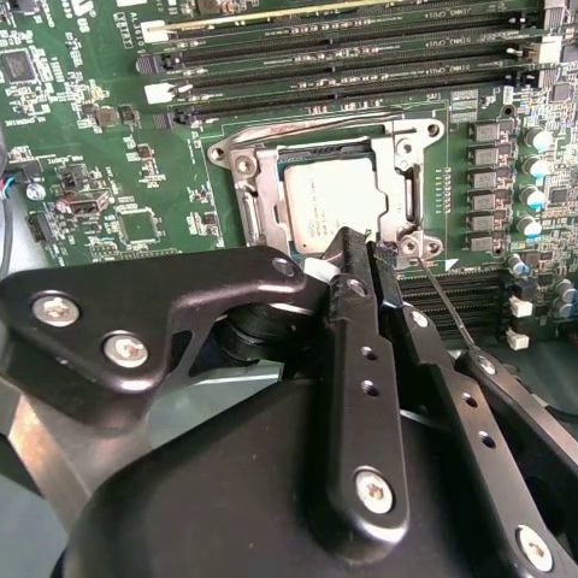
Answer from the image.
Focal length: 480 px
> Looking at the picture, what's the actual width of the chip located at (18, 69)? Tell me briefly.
About 1.3 centimeters.
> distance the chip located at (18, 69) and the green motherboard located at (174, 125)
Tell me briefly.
They're about 6.4 centimeters apart.
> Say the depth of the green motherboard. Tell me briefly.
It's about 20.3 centimeters away.
